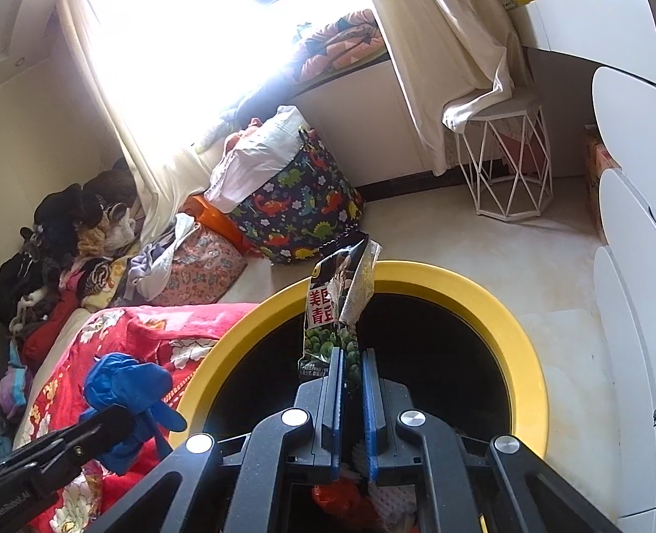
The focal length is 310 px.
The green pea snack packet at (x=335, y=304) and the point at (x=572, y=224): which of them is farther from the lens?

The point at (x=572, y=224)

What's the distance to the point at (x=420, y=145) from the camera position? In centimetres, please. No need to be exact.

123 centimetres

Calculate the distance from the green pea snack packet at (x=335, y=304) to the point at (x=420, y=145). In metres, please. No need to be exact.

1.29 metres

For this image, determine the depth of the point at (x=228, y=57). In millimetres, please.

1419 millimetres

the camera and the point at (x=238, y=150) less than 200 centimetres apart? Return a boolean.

True

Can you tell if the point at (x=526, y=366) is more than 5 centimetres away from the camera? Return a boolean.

True

